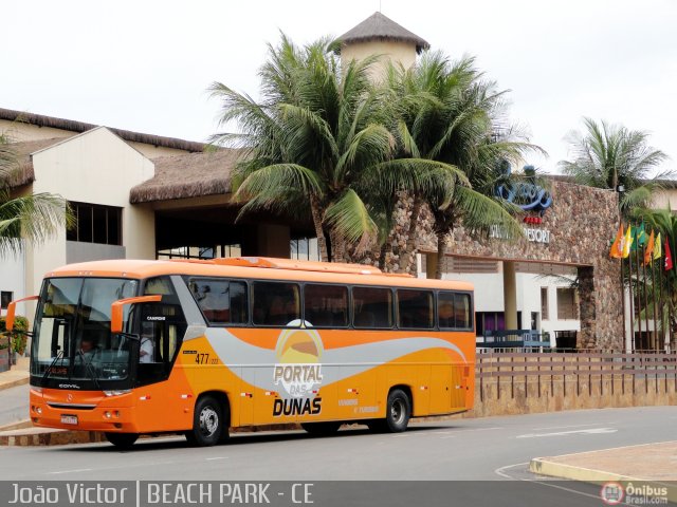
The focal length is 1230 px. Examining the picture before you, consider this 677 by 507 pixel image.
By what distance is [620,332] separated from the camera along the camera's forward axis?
44438mm

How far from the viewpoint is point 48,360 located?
19.4 meters

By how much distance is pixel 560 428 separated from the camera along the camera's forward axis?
82.4 ft

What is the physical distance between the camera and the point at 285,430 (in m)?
26.7

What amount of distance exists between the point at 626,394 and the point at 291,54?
54.3 ft

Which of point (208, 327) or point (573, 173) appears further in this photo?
point (573, 173)

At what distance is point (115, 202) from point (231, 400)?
18003 millimetres

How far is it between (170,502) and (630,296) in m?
34.1

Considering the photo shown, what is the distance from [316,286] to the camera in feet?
73.8

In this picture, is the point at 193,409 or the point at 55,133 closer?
the point at 193,409

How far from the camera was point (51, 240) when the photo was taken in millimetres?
35031

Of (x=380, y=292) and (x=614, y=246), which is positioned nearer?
(x=380, y=292)

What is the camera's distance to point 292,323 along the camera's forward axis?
22000mm

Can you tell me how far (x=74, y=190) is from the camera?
118ft

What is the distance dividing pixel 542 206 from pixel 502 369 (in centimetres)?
936

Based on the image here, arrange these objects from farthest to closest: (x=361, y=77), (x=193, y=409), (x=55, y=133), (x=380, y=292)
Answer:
(x=55, y=133) > (x=361, y=77) > (x=380, y=292) > (x=193, y=409)

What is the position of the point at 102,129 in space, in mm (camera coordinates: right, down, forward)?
(-7116, -3741, 37062)

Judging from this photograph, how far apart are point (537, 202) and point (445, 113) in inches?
379

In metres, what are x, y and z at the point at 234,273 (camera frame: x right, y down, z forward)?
(-1.77, 0.33, 20.89)

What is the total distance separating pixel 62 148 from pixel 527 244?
15093mm

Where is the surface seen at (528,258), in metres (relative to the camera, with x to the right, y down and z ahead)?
(6.20, 0.16, 40.22)

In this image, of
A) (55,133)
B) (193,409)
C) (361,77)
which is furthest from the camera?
(55,133)

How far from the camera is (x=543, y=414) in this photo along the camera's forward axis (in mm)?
33375
